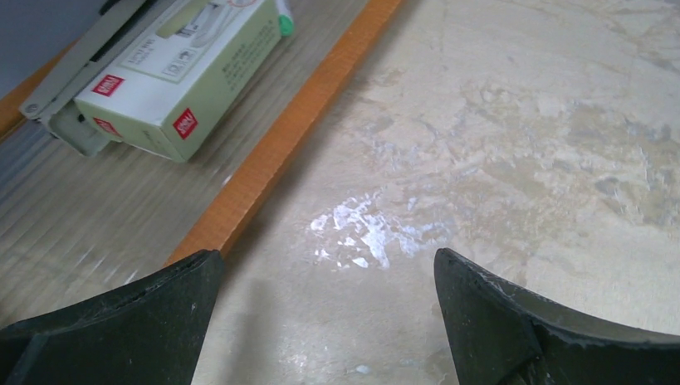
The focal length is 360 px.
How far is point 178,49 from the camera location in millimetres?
191

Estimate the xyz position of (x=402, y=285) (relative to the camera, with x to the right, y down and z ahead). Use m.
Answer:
(0.033, 0.049, 0.187)

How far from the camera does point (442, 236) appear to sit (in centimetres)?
19.9

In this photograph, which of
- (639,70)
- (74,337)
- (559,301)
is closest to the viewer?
(74,337)

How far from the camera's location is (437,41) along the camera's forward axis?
268 mm

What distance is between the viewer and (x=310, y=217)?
20.6 cm

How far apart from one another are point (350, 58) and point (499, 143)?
0.108 m

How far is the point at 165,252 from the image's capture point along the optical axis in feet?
0.631

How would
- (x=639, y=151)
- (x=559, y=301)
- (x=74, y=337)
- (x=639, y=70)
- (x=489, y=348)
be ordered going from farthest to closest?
(x=639, y=70) > (x=639, y=151) > (x=559, y=301) > (x=489, y=348) > (x=74, y=337)

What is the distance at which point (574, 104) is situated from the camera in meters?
0.238

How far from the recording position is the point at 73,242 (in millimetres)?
196

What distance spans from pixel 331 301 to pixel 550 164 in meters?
0.156

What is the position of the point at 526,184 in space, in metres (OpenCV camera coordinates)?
(0.112, -0.005, 0.212)

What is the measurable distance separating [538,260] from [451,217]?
5.1 centimetres

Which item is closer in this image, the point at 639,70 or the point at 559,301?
the point at 559,301

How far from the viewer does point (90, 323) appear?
0.244 feet

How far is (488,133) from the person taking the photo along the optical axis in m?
0.229

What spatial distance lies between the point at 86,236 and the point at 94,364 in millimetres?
153

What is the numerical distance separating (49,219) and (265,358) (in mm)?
147

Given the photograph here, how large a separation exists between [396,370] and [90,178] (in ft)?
0.669

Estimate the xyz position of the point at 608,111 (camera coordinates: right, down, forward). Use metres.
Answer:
(0.178, -0.054, 0.234)

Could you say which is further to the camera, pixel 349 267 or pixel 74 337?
pixel 349 267

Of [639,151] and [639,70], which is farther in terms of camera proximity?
[639,70]
